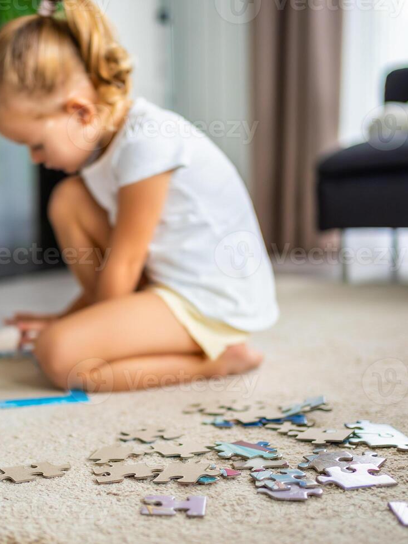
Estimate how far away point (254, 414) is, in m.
0.968
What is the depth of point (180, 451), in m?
0.845
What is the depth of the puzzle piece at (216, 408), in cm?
102.1
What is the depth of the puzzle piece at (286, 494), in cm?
70.7
